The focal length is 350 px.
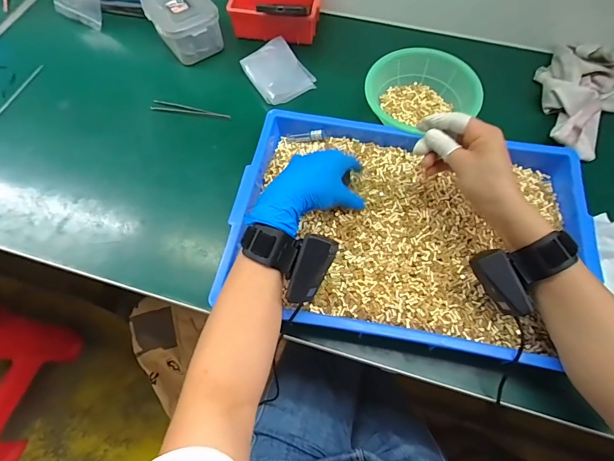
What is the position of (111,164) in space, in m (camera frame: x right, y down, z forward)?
(-0.297, -0.100, 0.552)

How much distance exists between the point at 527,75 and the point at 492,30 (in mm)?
335

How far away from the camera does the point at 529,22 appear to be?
728mm

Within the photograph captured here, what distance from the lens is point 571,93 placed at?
51.2 cm

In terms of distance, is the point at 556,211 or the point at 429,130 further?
the point at 556,211

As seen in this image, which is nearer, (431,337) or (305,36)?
(431,337)

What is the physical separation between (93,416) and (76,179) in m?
0.93

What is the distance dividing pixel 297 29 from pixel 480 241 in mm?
455

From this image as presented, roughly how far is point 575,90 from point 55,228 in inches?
29.84

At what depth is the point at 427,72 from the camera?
1.841 ft

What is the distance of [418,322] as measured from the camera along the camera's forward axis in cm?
38.8

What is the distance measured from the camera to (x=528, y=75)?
586 mm

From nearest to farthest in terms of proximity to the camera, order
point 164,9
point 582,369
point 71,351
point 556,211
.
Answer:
1. point 582,369
2. point 556,211
3. point 164,9
4. point 71,351

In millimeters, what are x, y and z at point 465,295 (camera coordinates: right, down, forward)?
(180, 73, 392)

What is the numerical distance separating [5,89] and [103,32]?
200 mm

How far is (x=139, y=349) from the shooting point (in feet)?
3.42

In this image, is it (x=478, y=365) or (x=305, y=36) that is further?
(x=305, y=36)

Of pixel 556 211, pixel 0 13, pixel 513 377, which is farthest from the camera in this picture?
pixel 0 13

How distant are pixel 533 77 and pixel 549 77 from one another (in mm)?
29

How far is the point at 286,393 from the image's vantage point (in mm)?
534

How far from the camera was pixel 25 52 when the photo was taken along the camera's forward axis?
2.136ft

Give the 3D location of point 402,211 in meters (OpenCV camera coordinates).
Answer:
(0.121, -0.024, 0.441)

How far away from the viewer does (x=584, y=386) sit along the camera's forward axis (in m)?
0.32
